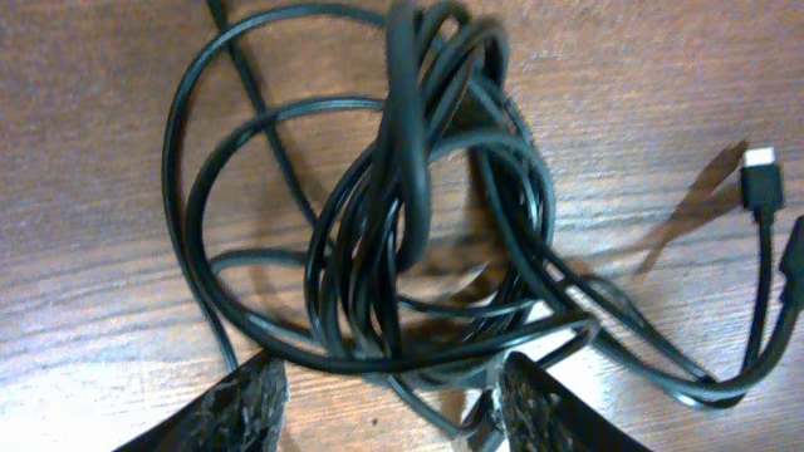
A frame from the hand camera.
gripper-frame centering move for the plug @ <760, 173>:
129 mm right, 26 mm up
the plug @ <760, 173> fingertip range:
148 mm
